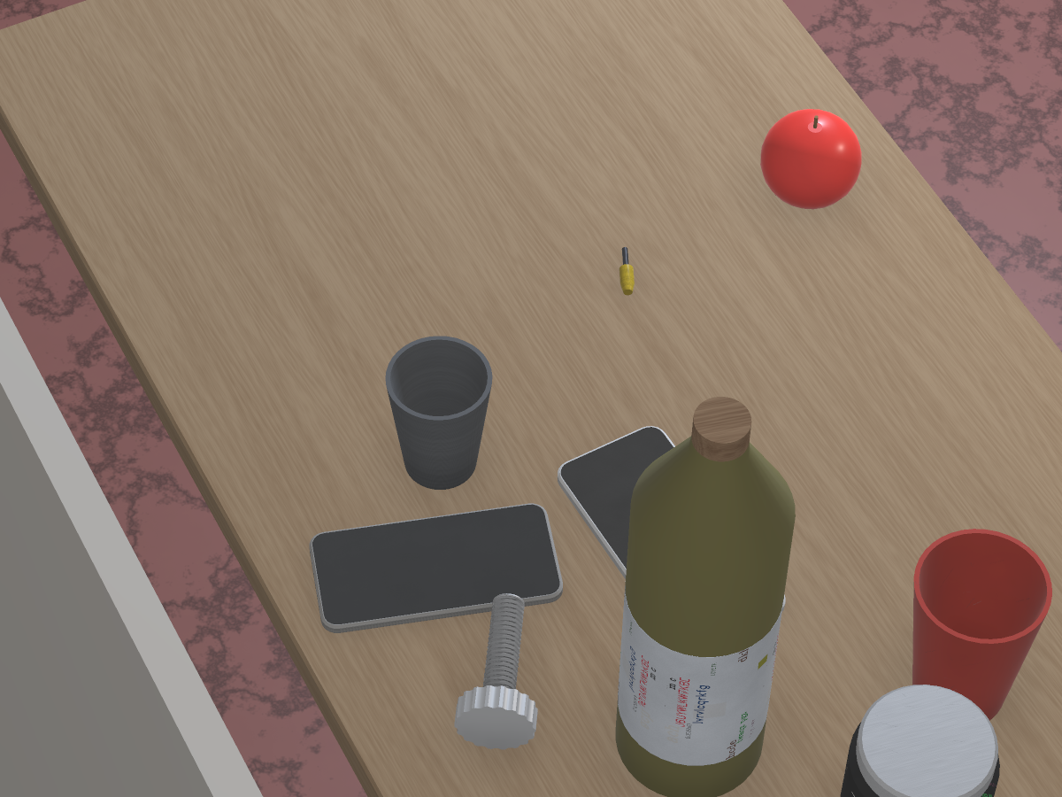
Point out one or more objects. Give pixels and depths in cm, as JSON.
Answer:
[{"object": "plug", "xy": [627, 274], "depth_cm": 197.5}, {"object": "cup", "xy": [979, 605], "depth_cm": 177.0}]

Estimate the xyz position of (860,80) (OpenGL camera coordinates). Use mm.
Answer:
(350, 338, -3152)

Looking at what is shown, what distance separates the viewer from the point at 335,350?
1.945 metres

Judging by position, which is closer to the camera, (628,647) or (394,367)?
(628,647)

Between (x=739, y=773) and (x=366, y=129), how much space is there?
1.878 ft

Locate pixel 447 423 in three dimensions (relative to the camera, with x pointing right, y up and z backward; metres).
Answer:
(-0.051, -0.015, -1.807)

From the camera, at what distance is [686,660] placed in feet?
5.328

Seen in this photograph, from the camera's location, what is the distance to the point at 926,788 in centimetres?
161.5

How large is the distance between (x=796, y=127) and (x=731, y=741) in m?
0.480

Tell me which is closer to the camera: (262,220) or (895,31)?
(262,220)

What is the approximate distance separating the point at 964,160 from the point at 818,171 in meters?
1.139

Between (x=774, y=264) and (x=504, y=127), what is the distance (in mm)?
220

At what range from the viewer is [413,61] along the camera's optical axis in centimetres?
210.5

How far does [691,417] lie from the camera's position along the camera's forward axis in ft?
6.281

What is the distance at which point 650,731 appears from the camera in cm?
169.8

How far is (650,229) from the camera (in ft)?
6.600

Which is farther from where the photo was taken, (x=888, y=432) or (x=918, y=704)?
(x=888, y=432)

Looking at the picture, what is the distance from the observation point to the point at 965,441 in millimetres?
1905
